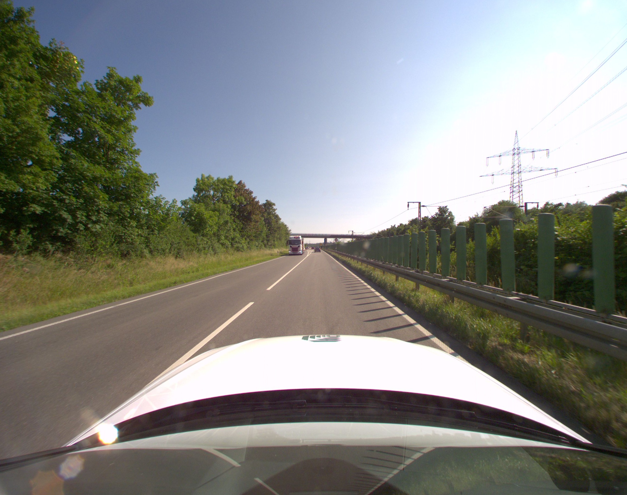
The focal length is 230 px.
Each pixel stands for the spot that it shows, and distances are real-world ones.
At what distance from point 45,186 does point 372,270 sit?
47.3 feet

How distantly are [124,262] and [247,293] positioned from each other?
8.64 m

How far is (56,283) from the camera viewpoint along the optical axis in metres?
7.99

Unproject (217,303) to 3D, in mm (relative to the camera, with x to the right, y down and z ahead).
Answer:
(-2752, 1567, 6428)

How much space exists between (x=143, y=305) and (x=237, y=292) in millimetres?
2585

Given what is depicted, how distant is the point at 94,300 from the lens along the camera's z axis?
686 cm

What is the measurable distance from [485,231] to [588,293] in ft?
7.19

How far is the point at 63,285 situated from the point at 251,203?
27.4 metres

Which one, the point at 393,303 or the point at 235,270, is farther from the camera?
the point at 235,270

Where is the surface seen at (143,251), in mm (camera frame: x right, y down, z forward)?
(-10271, 289, 13834)

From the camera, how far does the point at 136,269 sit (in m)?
11.7

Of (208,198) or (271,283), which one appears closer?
(271,283)

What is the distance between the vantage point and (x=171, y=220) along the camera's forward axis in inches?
626

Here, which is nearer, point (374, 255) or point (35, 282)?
point (35, 282)

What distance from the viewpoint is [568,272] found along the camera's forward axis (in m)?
4.64

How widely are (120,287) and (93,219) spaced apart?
4096mm

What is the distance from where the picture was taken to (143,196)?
44.7ft

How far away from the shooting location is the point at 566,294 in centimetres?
461

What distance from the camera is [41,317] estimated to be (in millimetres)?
5343

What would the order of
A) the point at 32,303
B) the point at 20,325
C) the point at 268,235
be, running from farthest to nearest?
the point at 268,235 > the point at 32,303 > the point at 20,325

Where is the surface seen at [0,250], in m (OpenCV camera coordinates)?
(-12.14, 0.14, 8.96)

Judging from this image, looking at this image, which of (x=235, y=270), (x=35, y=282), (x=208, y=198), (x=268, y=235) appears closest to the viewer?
(x=35, y=282)

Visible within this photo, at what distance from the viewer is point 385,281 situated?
9.35m
